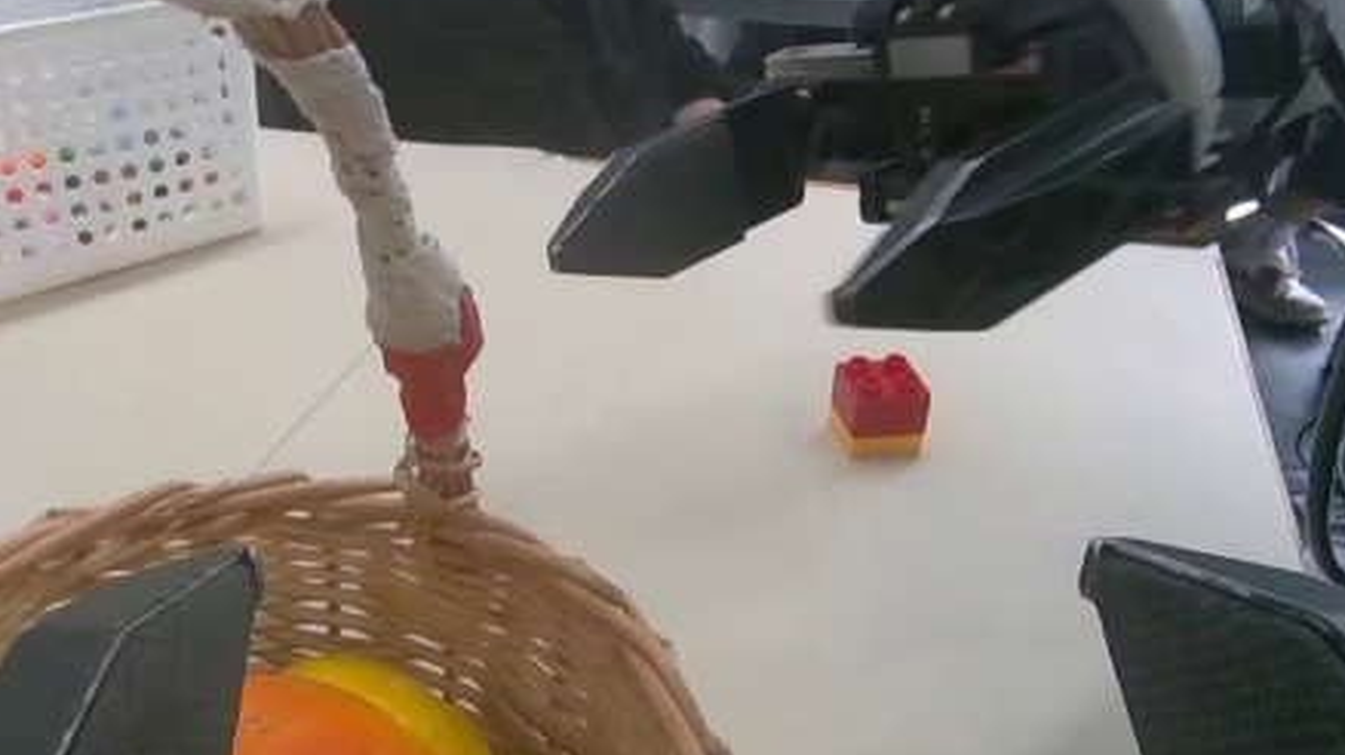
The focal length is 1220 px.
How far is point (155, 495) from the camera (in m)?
0.285
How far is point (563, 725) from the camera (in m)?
0.294
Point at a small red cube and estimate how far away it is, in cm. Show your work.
Location: (879, 400)
Edge pixels: (879, 357), (879, 458)
Size in the image = 458 - 357 = 101 px
Real size: about 4.2 cm
Distance = focal length * real size / size in the image = 1220 * 4.2 / 101 = 50.7 cm
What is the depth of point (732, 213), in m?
0.254
